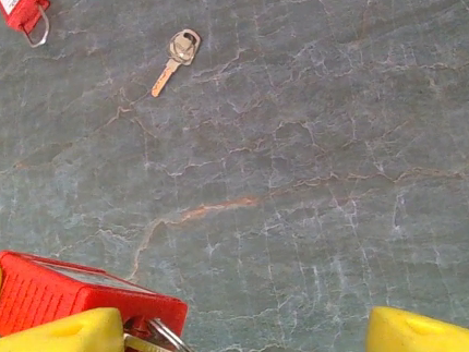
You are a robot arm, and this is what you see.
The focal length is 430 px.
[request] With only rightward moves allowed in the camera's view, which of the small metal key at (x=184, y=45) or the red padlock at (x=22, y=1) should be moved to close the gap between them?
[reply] The red padlock
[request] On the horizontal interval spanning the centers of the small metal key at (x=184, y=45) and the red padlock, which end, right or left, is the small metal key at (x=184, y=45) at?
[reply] Right
